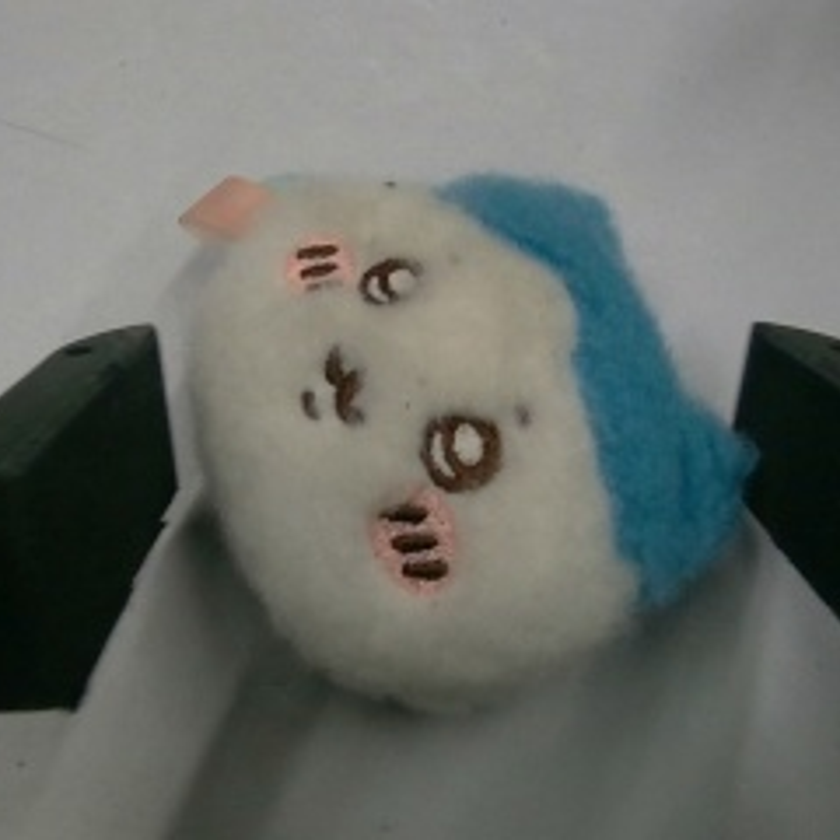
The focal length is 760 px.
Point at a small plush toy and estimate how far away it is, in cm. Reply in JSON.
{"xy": [442, 428], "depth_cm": 7.6}
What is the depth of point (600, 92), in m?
0.136
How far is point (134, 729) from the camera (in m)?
0.095
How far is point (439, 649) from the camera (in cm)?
7.5
